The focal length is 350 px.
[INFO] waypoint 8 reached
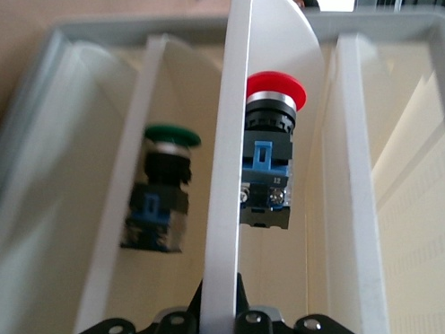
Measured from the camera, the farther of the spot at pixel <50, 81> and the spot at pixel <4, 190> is the spot at pixel <50, 81>.
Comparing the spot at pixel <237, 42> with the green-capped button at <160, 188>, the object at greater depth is the green-capped button at <160, 188>.
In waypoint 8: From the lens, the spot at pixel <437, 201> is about 22.6 centimetres away.
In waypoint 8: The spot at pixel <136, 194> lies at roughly 20.8 centimetres from the camera.
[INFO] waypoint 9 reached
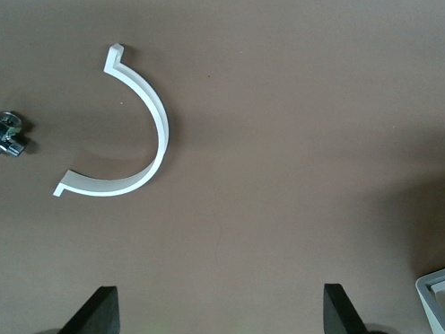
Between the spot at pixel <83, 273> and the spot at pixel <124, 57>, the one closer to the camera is the spot at pixel <124, 57>.
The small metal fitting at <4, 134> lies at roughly 39.4 centimetres from the camera.
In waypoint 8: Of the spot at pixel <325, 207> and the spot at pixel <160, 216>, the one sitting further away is the spot at pixel <325, 207>.
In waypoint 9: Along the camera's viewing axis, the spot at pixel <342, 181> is 42.9 centimetres out.
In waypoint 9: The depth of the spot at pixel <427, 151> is 40.4 centimetres.
